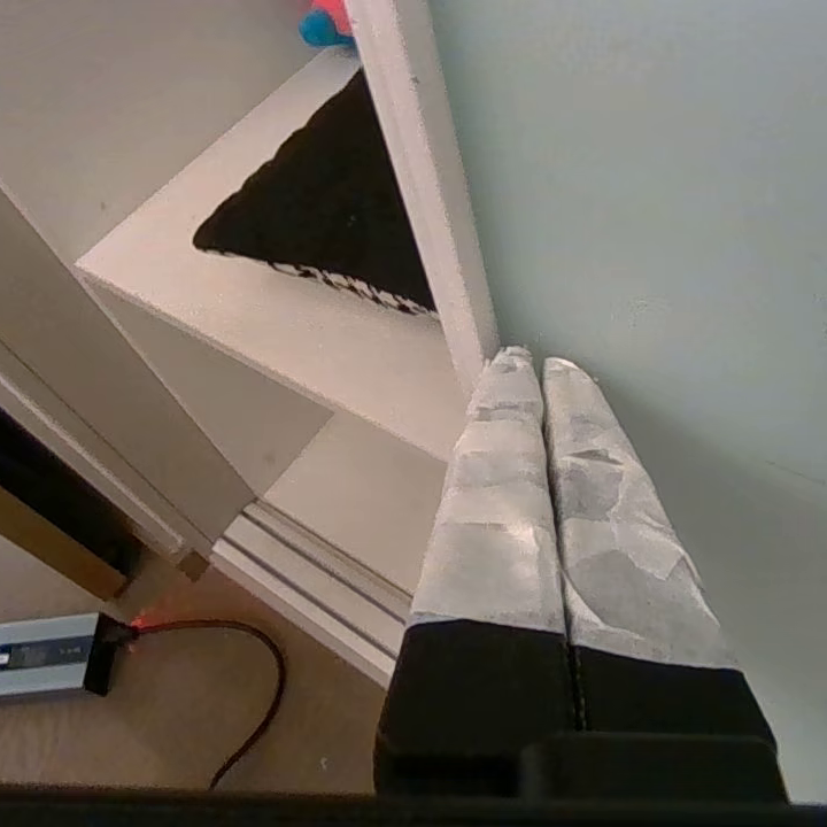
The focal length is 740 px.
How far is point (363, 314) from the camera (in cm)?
57.4
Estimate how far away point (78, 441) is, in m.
0.781
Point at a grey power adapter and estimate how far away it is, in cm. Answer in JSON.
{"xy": [31, 658], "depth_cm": 98.6}
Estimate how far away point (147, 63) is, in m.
0.660
